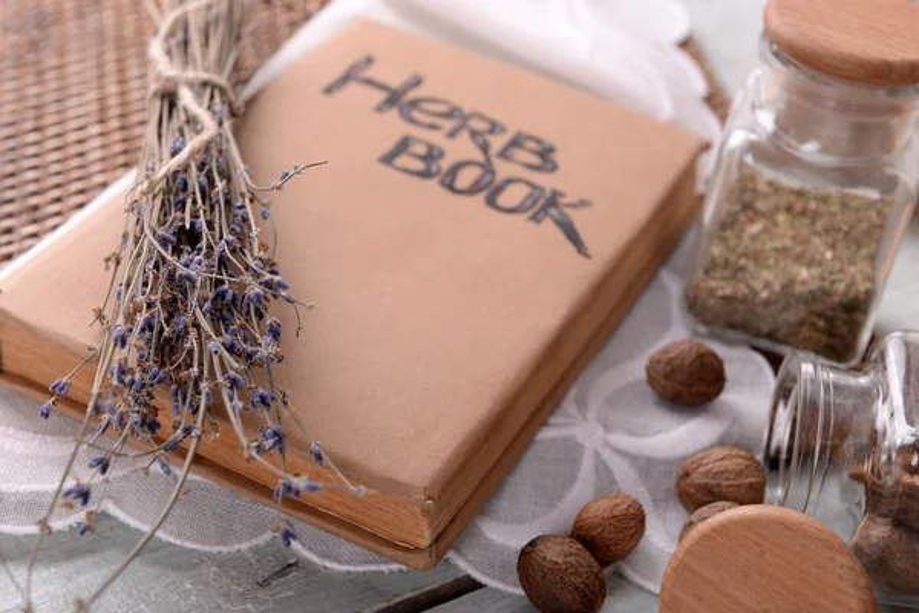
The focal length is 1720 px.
The camera sees the nutmeg at (720, 478) at a depth of 471 mm.
The camera is separated from the dried herb in jar by 507 mm.
Seen from the camera, pixel (705, 317) lies at a depth of 524 mm.
